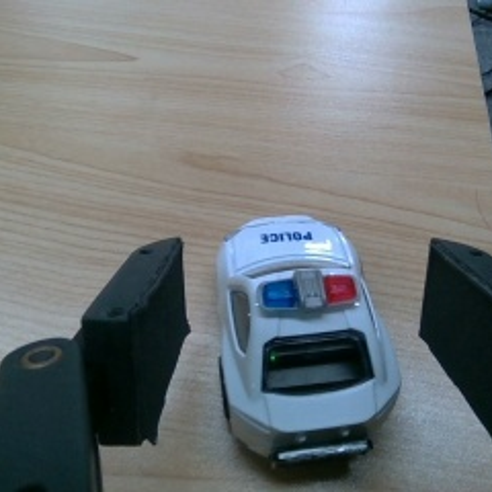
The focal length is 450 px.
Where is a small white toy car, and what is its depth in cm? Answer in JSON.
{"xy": [306, 361], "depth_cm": 9.8}
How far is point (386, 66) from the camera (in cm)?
19.7
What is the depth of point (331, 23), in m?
0.21
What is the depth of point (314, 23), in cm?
21.3
